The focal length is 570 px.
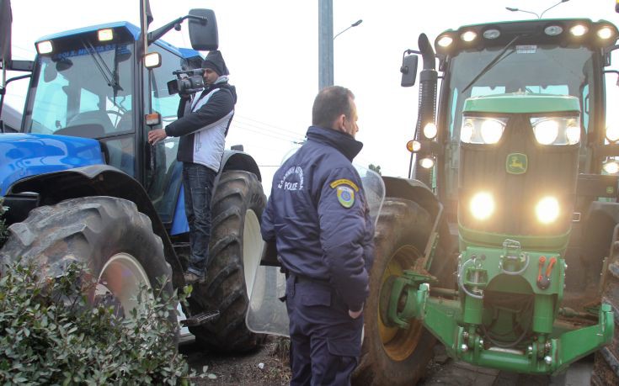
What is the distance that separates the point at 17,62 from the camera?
14.6 feet

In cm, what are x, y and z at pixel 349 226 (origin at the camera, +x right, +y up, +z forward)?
(17, -14, 240)

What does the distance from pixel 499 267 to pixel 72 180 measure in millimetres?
2396

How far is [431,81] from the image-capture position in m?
4.55

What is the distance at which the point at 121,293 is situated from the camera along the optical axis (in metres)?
3.21

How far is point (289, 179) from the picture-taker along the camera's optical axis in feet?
8.89

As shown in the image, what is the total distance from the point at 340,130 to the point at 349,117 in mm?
80

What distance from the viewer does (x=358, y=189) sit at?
99.7 inches

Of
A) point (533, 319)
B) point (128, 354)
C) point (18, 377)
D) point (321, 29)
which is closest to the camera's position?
point (18, 377)

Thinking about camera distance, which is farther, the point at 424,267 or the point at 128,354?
the point at 424,267

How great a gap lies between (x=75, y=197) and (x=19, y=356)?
1372 mm

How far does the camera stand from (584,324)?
11.0 ft

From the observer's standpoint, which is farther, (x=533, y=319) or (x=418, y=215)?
(x=418, y=215)

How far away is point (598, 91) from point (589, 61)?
25cm

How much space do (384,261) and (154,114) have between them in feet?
6.37

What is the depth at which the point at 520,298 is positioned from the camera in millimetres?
3180

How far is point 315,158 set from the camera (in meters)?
2.60

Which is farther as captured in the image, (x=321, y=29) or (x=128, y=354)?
(x=321, y=29)

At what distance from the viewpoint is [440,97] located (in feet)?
16.3

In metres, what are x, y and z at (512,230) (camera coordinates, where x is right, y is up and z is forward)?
(1.12, -0.20, 3.14)

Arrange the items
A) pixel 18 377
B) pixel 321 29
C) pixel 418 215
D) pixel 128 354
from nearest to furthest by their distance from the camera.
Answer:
1. pixel 18 377
2. pixel 128 354
3. pixel 418 215
4. pixel 321 29

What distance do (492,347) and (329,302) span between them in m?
1.19

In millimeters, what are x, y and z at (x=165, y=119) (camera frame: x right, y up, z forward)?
(-1194, 608, 4719)
